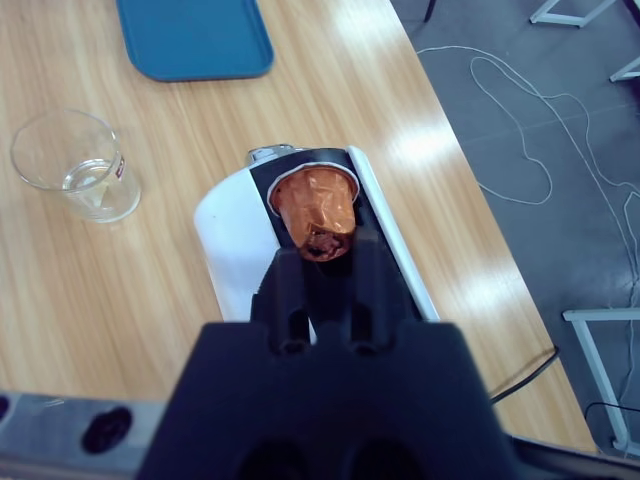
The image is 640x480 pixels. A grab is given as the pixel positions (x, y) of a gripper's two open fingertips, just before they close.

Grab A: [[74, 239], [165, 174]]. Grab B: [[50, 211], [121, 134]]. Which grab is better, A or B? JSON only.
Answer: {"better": "B", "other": "slips"}

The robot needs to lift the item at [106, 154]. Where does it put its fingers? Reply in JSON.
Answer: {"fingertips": [[26, 196], [129, 140]]}

